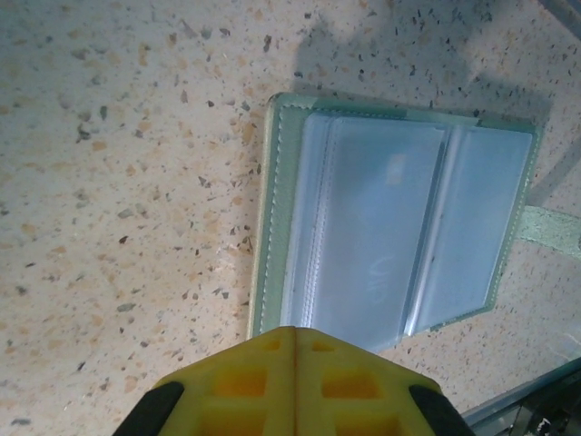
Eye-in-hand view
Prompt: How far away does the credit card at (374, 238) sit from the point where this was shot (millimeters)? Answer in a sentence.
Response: The distance from the camera to the credit card at (374, 238) comes out to 127 millimeters.

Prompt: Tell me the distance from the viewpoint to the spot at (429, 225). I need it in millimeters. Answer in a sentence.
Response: Seen from the camera, the spot at (429, 225) lies at a depth of 145 millimeters.

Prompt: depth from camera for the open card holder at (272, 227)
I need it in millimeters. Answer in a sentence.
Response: The z-distance from the camera to the open card holder at (272, 227) is 105 millimeters.

